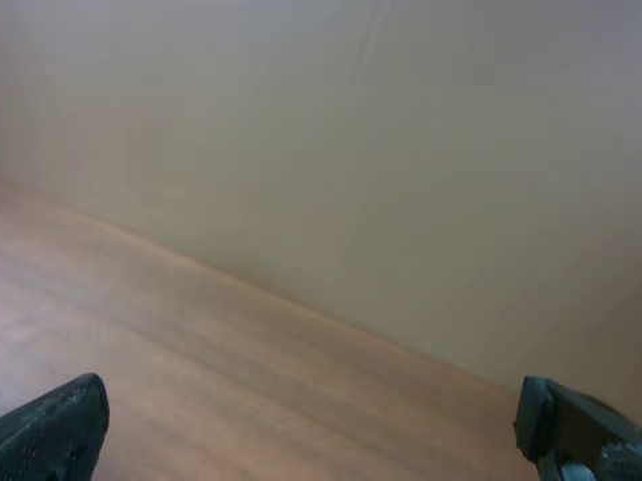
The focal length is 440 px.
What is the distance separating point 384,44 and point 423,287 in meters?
0.34

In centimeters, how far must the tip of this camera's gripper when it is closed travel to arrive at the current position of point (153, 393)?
38.8

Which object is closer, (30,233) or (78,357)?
(78,357)

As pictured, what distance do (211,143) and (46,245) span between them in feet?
0.95

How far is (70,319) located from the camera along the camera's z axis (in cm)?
49.4

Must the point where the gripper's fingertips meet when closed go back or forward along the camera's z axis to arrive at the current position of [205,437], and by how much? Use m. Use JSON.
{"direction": "forward", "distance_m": 0.298}

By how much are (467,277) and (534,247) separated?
95 millimetres

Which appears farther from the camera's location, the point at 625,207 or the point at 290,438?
the point at 625,207

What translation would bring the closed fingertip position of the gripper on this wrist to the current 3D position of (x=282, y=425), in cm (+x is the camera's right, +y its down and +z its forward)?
(-3.8, 15.1, 34.0)

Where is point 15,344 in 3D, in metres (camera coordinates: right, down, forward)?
(-0.308, 0.105, 0.433)

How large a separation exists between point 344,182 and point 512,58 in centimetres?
26.7

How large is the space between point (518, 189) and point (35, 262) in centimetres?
65.4

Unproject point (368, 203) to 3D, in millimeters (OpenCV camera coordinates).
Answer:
(69, -53, 629)

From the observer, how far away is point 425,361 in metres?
0.64

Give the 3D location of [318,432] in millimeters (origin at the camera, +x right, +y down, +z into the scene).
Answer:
(-2, 195, 440)

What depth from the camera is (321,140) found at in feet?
2.07

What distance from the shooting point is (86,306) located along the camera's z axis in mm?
526

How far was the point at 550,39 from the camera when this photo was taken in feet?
1.71

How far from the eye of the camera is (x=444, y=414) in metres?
0.53

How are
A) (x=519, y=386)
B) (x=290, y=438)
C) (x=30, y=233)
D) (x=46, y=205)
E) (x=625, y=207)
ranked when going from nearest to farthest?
(x=290, y=438) → (x=625, y=207) → (x=519, y=386) → (x=30, y=233) → (x=46, y=205)

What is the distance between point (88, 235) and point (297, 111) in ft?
1.31

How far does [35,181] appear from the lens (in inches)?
31.79

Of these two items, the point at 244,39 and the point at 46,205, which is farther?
the point at 46,205

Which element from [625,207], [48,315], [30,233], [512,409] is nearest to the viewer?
[48,315]

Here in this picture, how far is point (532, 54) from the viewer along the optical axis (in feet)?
1.73

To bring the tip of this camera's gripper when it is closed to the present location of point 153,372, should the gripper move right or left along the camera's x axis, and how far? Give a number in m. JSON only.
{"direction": "left", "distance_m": 0.176}

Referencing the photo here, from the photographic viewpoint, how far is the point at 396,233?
62.7 cm
